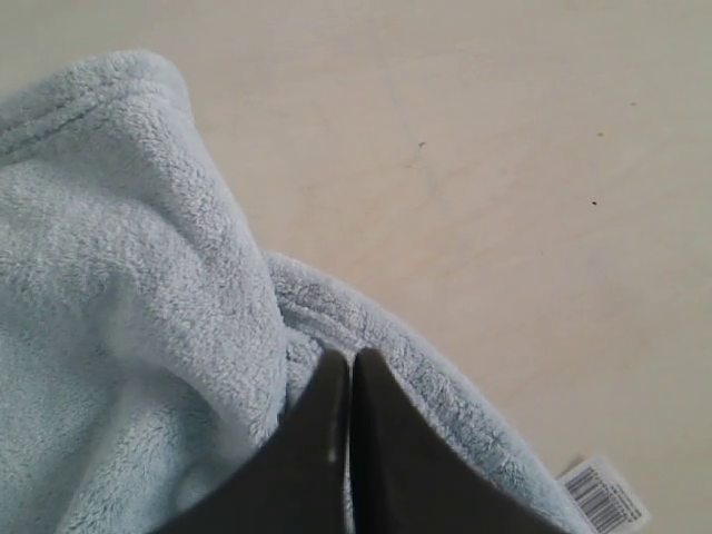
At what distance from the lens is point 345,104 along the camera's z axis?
0.251m

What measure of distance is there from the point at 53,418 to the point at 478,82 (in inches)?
8.51

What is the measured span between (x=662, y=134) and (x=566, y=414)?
0.425 ft

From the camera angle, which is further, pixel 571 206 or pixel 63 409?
pixel 571 206

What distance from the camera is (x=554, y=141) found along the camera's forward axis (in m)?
0.244

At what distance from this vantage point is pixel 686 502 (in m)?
0.207

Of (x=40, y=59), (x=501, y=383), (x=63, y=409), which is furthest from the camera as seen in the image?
(x=40, y=59)

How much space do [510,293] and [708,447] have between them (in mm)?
93

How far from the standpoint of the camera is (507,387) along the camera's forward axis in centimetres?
21.9

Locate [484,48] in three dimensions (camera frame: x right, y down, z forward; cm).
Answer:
(6.1, -9.2, 25.7)

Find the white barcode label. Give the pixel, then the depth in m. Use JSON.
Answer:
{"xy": [601, 496], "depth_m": 0.208}

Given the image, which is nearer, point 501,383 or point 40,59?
point 501,383

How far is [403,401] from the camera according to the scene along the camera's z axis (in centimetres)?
9.4

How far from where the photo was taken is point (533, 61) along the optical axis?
0.255 m

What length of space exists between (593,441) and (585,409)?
0.012 metres

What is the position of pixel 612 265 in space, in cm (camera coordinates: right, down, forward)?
(10.7, 0.9, 23.0)

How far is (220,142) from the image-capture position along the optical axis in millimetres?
247

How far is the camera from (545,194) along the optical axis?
0.238 metres
